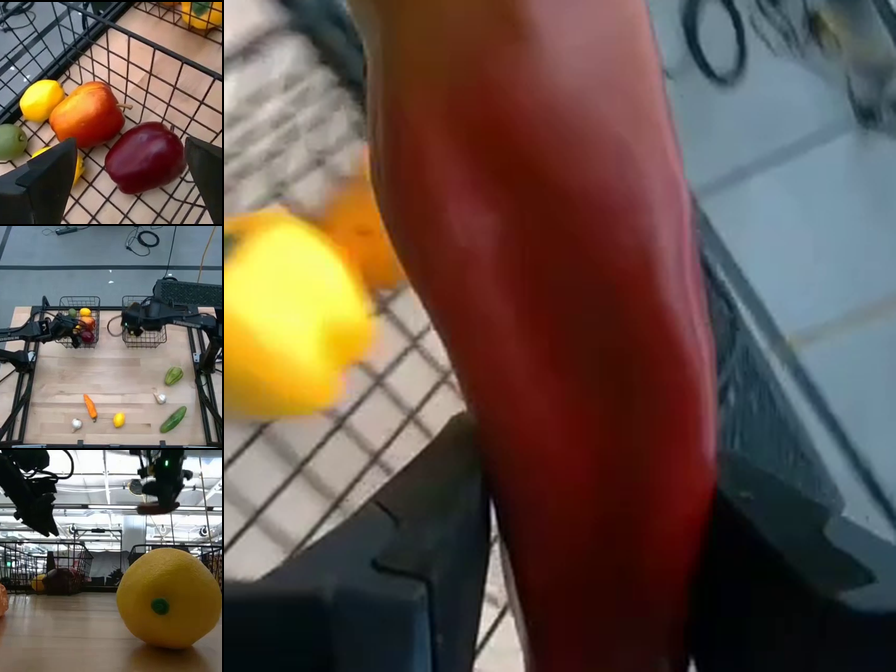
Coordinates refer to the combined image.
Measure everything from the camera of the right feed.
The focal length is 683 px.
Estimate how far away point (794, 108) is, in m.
2.258
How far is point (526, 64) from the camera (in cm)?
7.2
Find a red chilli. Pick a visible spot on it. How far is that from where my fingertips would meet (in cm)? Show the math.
Where the fingertips would meet: pixel (587, 441), depth ~ 10.9 cm
Red chilli: pixel (547, 259), depth ~ 7.7 cm
Forward = object depth - fingertip depth = 7.7 - 10.9 = -3.2 cm
Right of the fingertips ~ -0.8 cm
Down from the fingertips ~ -2.6 cm
Distance = sqrt(forward**2 + right**2 + down**2) = sqrt((-3.2)**2 + (-0.8)**2 + (-2.6)**2) = 4.2 cm
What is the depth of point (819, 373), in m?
2.159
